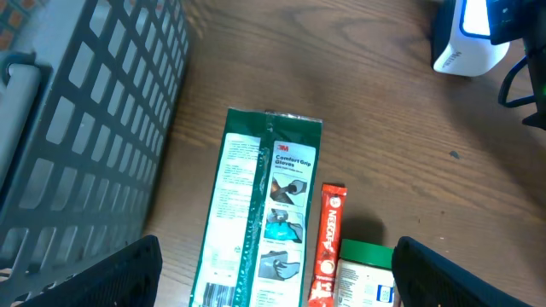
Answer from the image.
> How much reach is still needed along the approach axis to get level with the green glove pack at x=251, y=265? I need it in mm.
Estimated 176 millimeters.
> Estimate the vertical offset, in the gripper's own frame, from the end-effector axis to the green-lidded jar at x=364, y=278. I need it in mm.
Shift 182 millimeters down.
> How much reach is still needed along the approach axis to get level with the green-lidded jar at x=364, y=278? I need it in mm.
Estimated 140 millimeters.
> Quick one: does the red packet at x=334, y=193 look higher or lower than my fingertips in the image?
The red packet at x=334, y=193 is higher in the image.
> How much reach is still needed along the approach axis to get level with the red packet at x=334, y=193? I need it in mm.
Estimated 246 millimeters.
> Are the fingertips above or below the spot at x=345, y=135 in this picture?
In the picture, the fingertips are below the spot at x=345, y=135.
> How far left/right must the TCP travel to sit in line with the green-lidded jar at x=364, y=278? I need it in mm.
It's 98 millimeters to the right.
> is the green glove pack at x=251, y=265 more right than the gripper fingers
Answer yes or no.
no
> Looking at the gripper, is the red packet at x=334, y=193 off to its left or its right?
From what I can see, right.
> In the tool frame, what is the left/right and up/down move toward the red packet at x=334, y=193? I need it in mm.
The gripper should go 82 millimeters to the right and 143 millimeters down.
